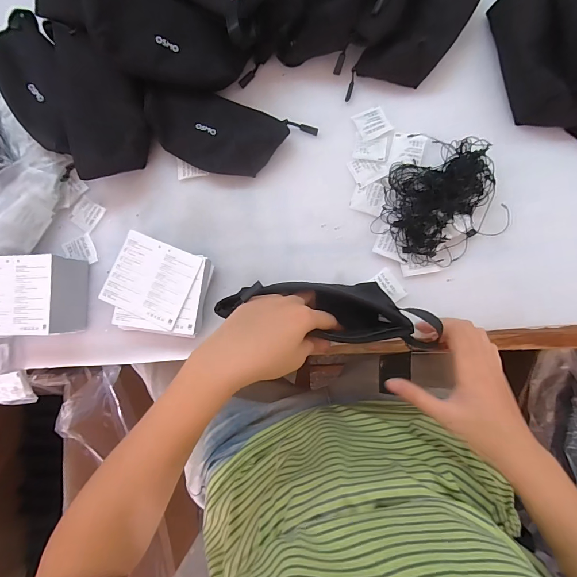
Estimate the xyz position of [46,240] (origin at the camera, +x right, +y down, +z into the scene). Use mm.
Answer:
(-319, -63, 447)

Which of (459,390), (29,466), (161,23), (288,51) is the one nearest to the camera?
(459,390)

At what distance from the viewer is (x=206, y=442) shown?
0.442 m

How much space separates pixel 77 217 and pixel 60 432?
38.2 centimetres

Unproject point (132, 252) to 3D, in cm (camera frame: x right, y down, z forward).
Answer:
(-18.6, -4.3, 40.4)

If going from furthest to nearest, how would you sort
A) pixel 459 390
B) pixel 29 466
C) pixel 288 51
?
1. pixel 29 466
2. pixel 288 51
3. pixel 459 390

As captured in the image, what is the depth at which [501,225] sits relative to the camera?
0.384 meters

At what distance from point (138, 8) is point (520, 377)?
0.711m

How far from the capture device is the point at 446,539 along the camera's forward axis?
0.248 meters

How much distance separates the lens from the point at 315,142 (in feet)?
1.417

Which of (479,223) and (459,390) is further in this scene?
(479,223)

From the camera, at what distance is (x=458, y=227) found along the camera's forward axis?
15.06 inches

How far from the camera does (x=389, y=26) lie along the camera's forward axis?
40.5 centimetres

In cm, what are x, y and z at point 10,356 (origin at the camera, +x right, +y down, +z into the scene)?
(-35.9, 8.7, 43.7)

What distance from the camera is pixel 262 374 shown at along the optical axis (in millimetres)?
276

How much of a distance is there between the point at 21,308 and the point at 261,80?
40.2 cm

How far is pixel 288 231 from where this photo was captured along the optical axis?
0.420 meters

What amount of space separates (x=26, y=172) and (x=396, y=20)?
0.494m

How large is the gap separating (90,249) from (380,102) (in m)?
0.419

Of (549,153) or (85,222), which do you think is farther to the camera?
(85,222)

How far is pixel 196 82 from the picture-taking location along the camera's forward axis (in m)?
0.427

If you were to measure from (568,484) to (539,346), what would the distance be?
139mm
